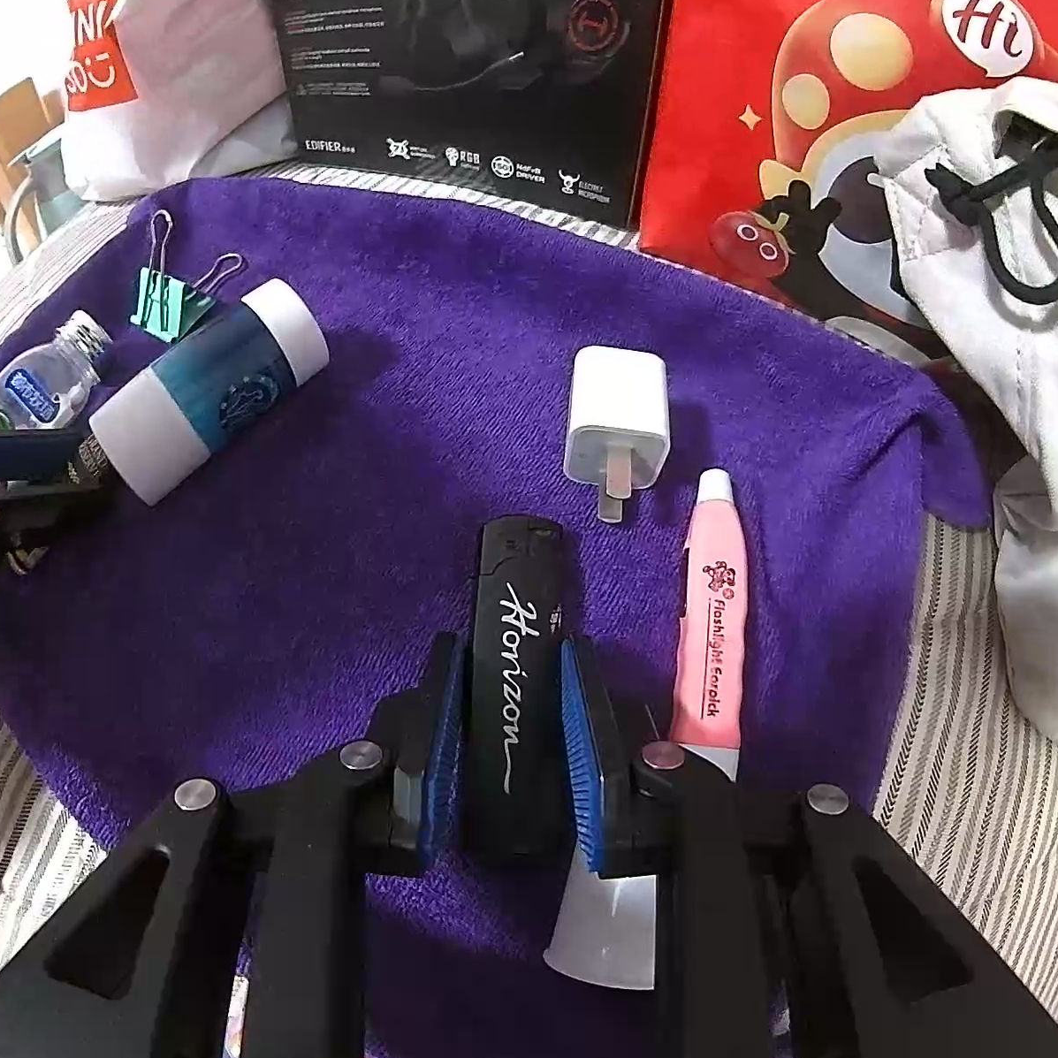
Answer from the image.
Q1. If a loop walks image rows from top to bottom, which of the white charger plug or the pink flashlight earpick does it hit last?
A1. the pink flashlight earpick

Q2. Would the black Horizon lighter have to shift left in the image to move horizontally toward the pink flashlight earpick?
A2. no

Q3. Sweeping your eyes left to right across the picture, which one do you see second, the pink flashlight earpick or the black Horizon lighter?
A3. the pink flashlight earpick

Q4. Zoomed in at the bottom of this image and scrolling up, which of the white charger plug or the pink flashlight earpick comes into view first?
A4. the pink flashlight earpick

